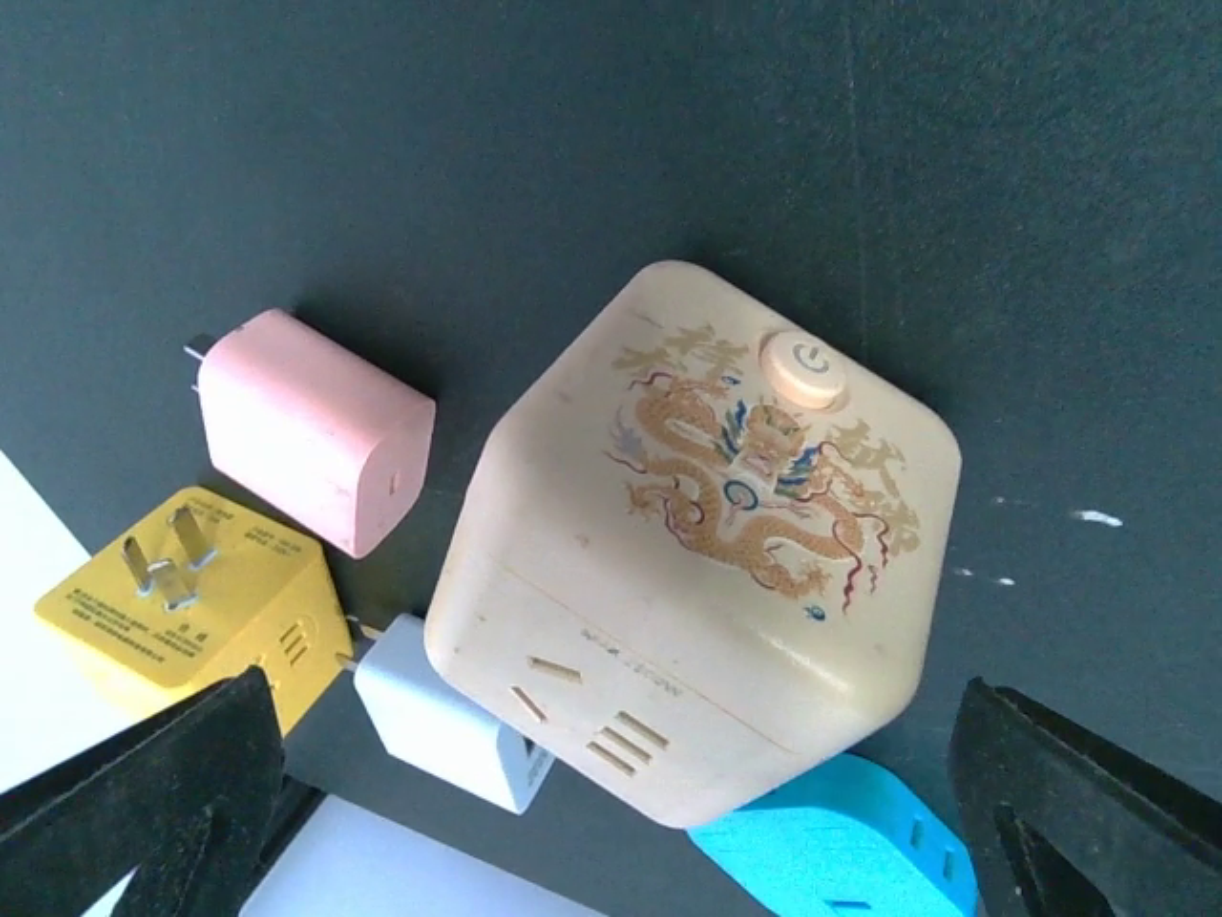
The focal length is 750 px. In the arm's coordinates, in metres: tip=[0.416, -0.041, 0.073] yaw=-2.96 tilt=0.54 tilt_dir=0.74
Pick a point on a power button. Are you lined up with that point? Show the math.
Power button: pixel (804, 371)
Where the gripper would land: (626, 708)
Gap right in the image: about 0.007 m
Gap up in the image: about 0.030 m
Image right, in the arm's axes = (cos(yaw), sin(yaw)) = (cos(-2.96), sin(-2.96)) = (-0.984, -0.181)
Image up, in the arm's axes = (-sin(yaw), cos(yaw)) = (0.181, -0.984)
Move = gap right * image right + gap up * image up = 0.007 * (-0.984, -0.181) + 0.030 * (0.181, -0.984) = (-0.001, -0.031) m
New position = tip + move = (0.416, -0.041) + (-0.001, -0.031) = (0.415, -0.072) m
Distance to move = sqrt((-0.001)^2 + (-0.031)^2) = 0.031 m
Lined up (within 0.02 m)? 0.031 >= 0.02, so no
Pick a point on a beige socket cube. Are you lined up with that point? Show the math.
Beige socket cube: pixel (690, 583)
Where the gripper would land: (626, 708)
Gap right in the image: about 0.006 m
Gap up in the image: about 0.026 m
Image right, in the arm's axes = (cos(yaw), sin(yaw)) = (cos(-2.96), sin(-2.96)) = (-0.984, -0.181)
Image up, in the arm's axes = (-sin(yaw), cos(yaw)) = (0.181, -0.984)
Move = gap right * image right + gap up * image up = 0.006 * (-0.984, -0.181) + 0.026 * (0.181, -0.984) = (-0.001, -0.027) m
New position = tip + move = (0.416, -0.041) + (-0.001, -0.027) = (0.415, -0.068) m
Distance to move = sqrt((-0.001)^2 + (-0.027)^2) = 0.027 m
Lined up (within 0.02 m)? 0.027 >= 0.02, so no
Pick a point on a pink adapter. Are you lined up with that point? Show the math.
Pink adapter: pixel (312, 428)
Where the gripper would land: (626, 708)
Gap right in the image: about -0.085 m
Gap up in the image: about -0.006 m (as if seen from straight overhead; perspective puts the point's pixel above the landing spot)
Image right, in the arm's axes = (cos(yaw), sin(yaw)) = (cos(-2.96), sin(-2.96)) = (-0.984, -0.181)
Image up, in the arm's axes = (-sin(yaw), cos(yaw)) = (0.181, -0.984)
Move = gap right * image right + gap up * image up = -0.085 * (-0.984, -0.181) + (-0.006) * (0.181, -0.984) = (0.083, 0.021) m
New position = tip + move = (0.416, -0.041) + (0.083, 0.021) = (0.499, -0.020) m
Distance to move = sqrt(0.083^2 + 0.021^2) = 0.086 m
Lined up (within 0.02 m)? 0.086 >= 0.02, so no
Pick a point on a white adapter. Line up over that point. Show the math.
White adapter: pixel (430, 726)
Where the gripper would land: (626, 708)
Gap right in the image: about -0.076 m
Gap up in the image: about -0.111 m
Image right, in the arm's axes = (cos(yaw), sin(yaw)) = (cos(-2.96), sin(-2.96)) = (-0.984, -0.181)
Image up, in the arm's axes = (-sin(yaw), cos(yaw)) = (0.181, -0.984)
Move = gap right * image right + gap up * image up = -0.076 * (-0.984, -0.181) + (-0.111) * (0.181, -0.984) = (0.055, 0.123) m
New position = tip + move = (0.416, -0.041) + (0.055, 0.123) = (0.471, 0.082) m
Distance to move = sqrt(0.055^2 + 0.123^2) = 0.135 m
Lined up before moving (within 0.02 m)? 0.135 >= 0.02, so no
